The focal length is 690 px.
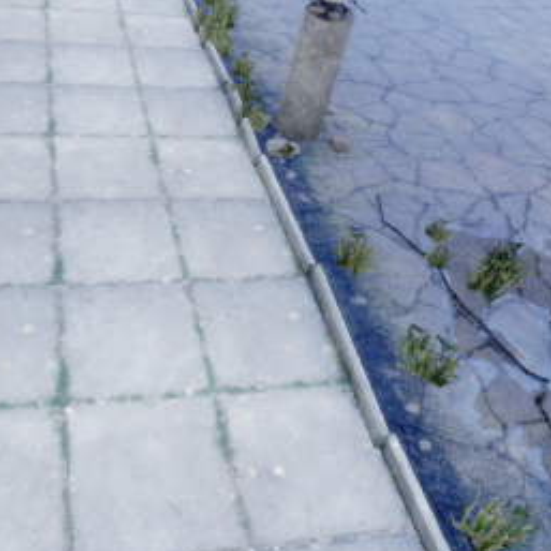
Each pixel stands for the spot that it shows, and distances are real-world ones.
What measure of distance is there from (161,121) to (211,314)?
2631 mm

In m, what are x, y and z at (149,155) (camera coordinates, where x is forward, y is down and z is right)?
(6.58, -1.19, -1.26)

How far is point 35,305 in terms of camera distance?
5.00 m

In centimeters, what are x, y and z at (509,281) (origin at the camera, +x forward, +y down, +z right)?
(614, -3, 188)

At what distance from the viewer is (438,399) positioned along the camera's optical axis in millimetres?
5355

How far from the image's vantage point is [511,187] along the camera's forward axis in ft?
25.0

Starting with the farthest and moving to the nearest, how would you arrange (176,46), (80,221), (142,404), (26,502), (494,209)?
(176,46), (494,209), (80,221), (142,404), (26,502)

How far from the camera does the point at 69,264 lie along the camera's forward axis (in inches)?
211

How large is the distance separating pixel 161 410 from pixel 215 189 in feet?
7.91

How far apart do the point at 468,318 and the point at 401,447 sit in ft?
4.84

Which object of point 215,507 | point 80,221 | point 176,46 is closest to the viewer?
point 215,507

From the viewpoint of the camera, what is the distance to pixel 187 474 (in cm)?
446

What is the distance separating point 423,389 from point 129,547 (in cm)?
235

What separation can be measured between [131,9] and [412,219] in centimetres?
498

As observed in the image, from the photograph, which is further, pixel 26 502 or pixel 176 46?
pixel 176 46

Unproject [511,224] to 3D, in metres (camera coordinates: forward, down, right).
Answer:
(7.12, -0.58, 2.25)

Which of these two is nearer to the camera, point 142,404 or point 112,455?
point 112,455

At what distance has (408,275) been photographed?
622 cm

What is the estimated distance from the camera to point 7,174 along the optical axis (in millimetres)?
5898

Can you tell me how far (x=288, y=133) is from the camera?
7306 mm

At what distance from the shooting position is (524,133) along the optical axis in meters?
8.56

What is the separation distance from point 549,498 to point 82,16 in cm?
720

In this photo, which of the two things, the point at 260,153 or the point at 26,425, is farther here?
the point at 260,153
